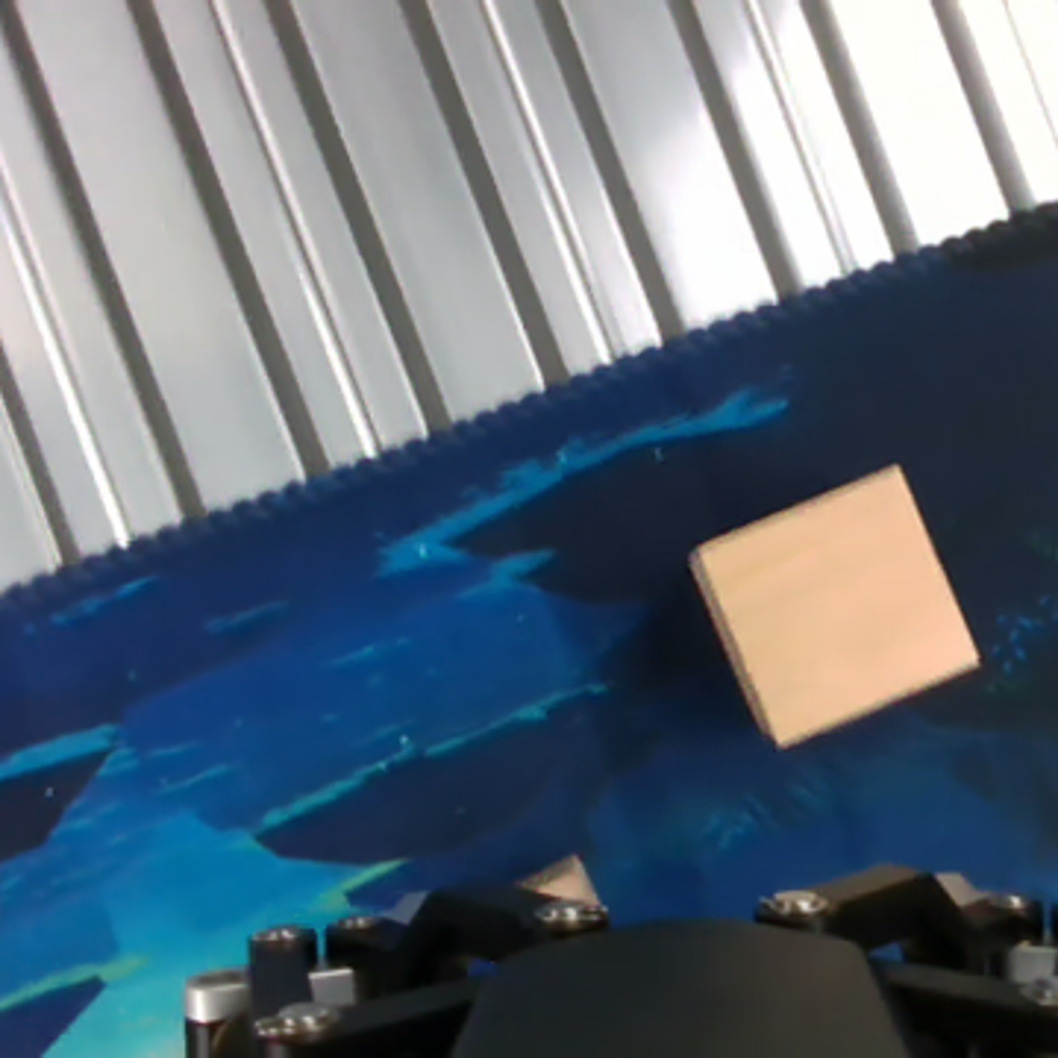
- Looking at the picture, what's the actual width of the block at <827, 589> (cm)? Tell me briefly.
- I'd put it at 6.3 centimetres.
